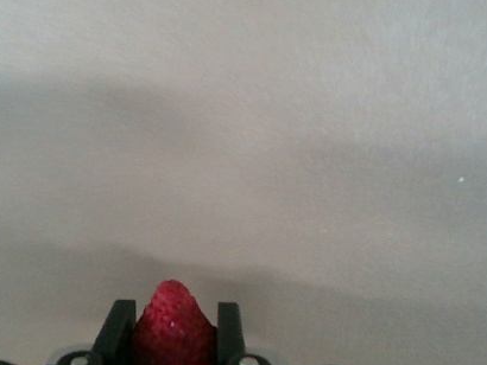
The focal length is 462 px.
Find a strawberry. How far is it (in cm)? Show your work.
Pixel: (172, 354)
Opposite edges: (131, 343), (218, 343)
Size in pixels = 218 - 131 = 87 px
True size ≈ 2.6 cm
Depth = focal length × true size / size in pixels = 462 × 2.6 / 87 = 13.8 cm
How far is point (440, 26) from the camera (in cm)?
17.3
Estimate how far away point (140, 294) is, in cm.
20.3
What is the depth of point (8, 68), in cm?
19.0
